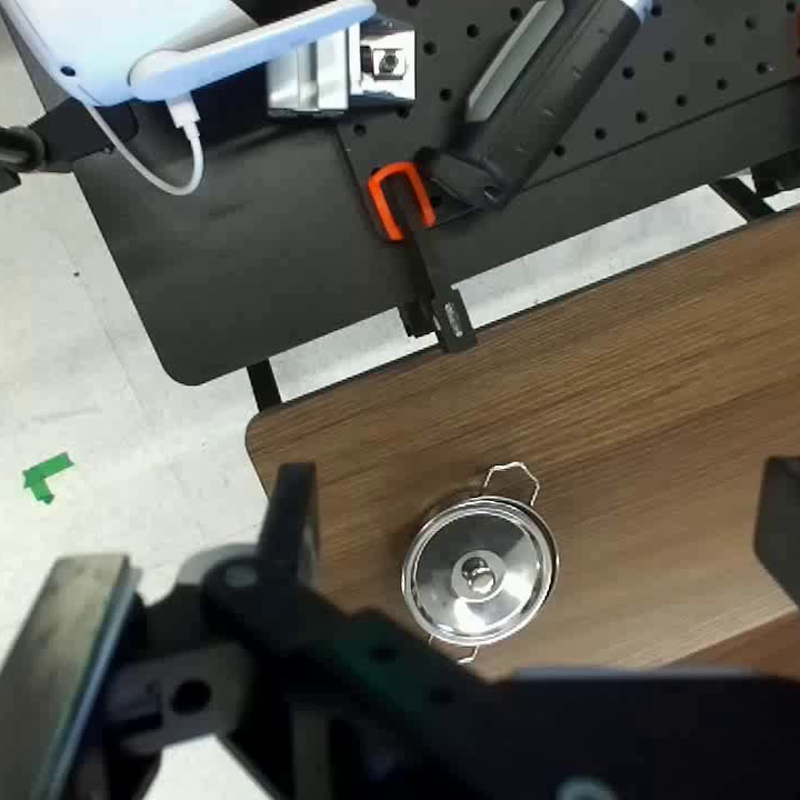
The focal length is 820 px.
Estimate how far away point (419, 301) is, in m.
0.507
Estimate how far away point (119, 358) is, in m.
1.216
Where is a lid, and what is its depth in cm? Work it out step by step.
Position in the image: (480, 565)
Endpoints: (413, 615), (546, 527)
Size in pixels = √((546 - 413)² + (615 - 527)²) = 159 px
Real size ≈ 10.4 cm
Depth = focal length × real size / size in pixels = 820 × 10.4 / 159 = 53.6 cm
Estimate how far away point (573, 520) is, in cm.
56.3
